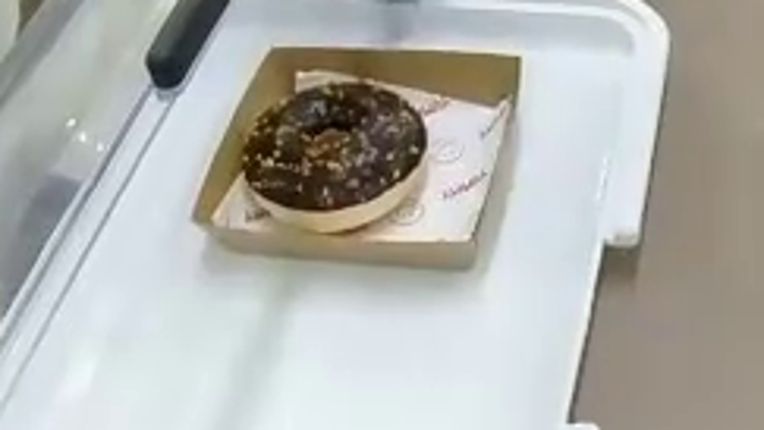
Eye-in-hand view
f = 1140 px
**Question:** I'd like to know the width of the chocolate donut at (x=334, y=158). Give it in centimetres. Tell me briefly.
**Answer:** roughly 8.9 cm

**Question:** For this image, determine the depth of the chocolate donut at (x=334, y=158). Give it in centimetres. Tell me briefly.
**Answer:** Looks like 54.1 cm.

